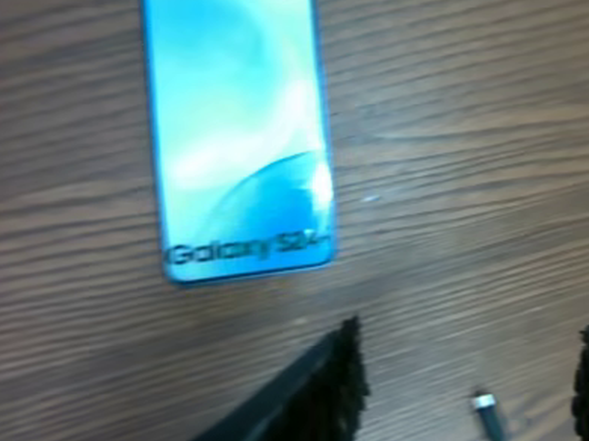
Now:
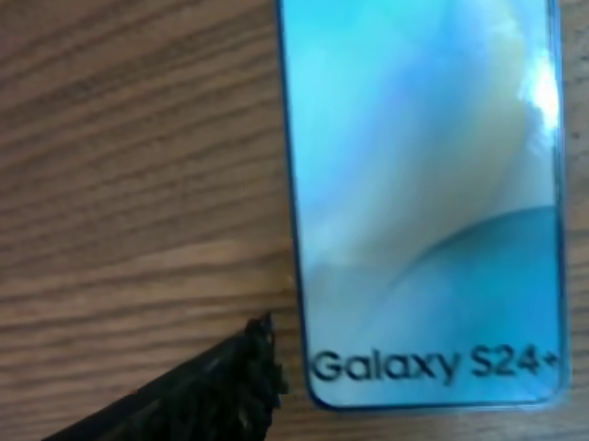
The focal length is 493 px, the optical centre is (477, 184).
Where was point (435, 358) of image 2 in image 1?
[255, 242]
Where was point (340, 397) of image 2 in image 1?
[189, 274]
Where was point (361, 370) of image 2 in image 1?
[204, 255]
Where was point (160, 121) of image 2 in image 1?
[45, 101]
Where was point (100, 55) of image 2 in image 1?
out of view
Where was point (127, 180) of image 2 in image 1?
[13, 141]
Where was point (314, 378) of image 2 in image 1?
[170, 263]
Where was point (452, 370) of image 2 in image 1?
[266, 249]
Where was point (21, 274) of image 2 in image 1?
out of view
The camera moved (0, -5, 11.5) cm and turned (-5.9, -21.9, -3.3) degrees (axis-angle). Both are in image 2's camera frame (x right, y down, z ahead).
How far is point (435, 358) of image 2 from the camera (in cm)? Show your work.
Match in image 1: (255, 242)
Lens distortion: small
Without the rotation = (255, 242) rotated by (5.9, 21.9, 3.3) degrees = (456, 181)
Disparity in y = 181 - 358 = -177 px
Pixels from centre = 181 - 184 = -3 px
Depth = (focal length * move down - pixels from centre * move ahead) / disparity = (493 * (-5) - (-3) * 11.5) / (-177) = (-2465 - (-34.5)) / (-177) = -2430.5 / (-177) = 13.7 cm
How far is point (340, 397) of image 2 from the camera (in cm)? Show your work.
Match in image 1: (189, 274)
Lens distortion: small
Without the rotation = (189, 274) rotated by (5.9, 21.9, 3.3) degrees = (403, 204)
Disparity in y = 204 - 397 = -193 px
Pixels from centre = 204 - 184 = 20 px
Depth = (focal length * move down - pixels from centre * move ahead) / disparity = (493 * (-5) - 20 * 11.5) / (-193) = (-2465 - 230) / (-193) = -2695 / (-193) = 14.0 cm
